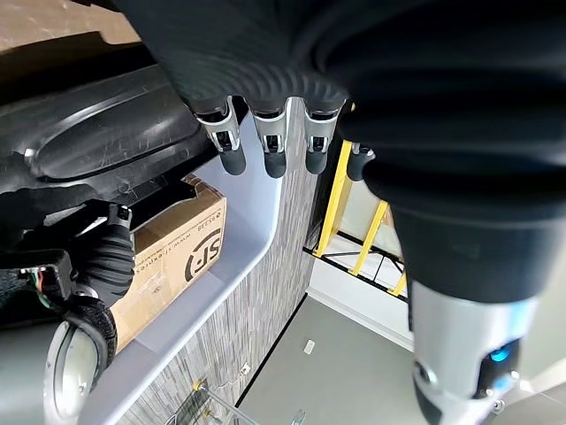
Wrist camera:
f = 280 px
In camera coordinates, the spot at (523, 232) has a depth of 5cm.
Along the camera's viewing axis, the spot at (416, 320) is 7cm out.
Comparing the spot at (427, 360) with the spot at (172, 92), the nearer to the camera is the spot at (427, 360).
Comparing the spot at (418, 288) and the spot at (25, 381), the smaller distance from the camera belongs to the spot at (418, 288).
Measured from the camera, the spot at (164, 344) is 43cm away.
